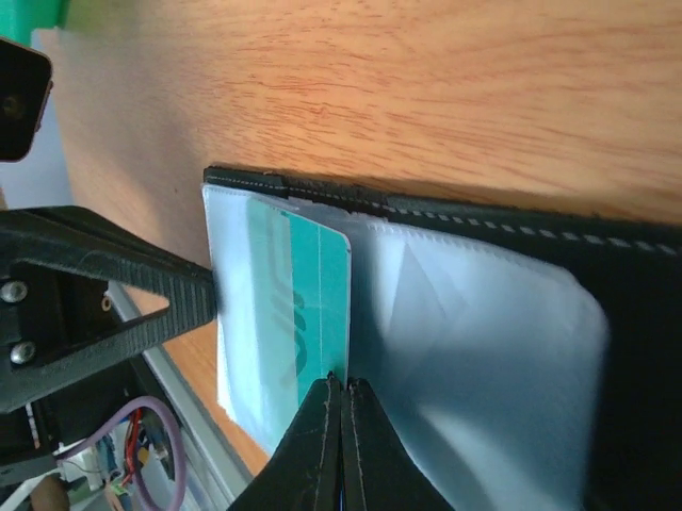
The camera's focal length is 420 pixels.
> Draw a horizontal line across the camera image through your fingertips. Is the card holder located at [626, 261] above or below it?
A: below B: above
B
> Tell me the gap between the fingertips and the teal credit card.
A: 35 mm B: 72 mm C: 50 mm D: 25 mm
A
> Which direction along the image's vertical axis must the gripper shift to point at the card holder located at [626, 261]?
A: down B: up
B
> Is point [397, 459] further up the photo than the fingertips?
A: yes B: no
B
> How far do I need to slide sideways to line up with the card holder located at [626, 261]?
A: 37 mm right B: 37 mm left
A
